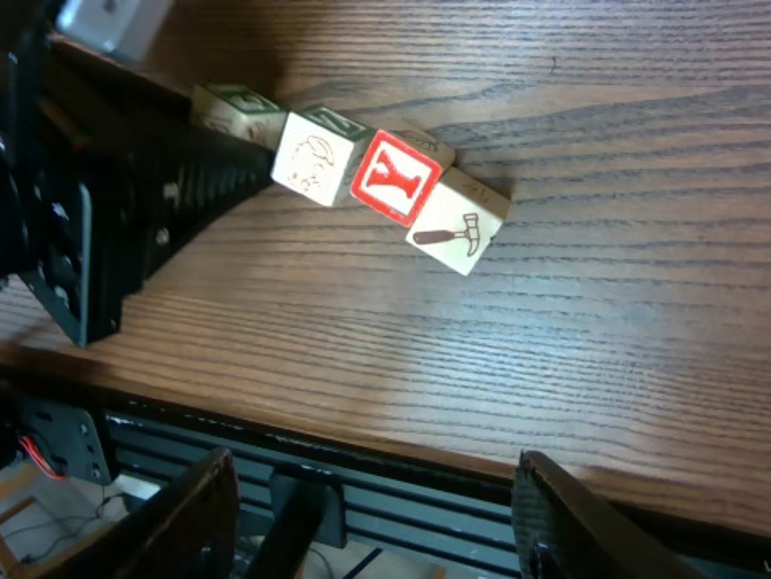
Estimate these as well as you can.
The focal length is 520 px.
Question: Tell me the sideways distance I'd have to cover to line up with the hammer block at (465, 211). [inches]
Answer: Approximately 1.4 inches to the right.

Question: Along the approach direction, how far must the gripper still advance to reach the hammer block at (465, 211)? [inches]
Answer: It's 5.0 inches.

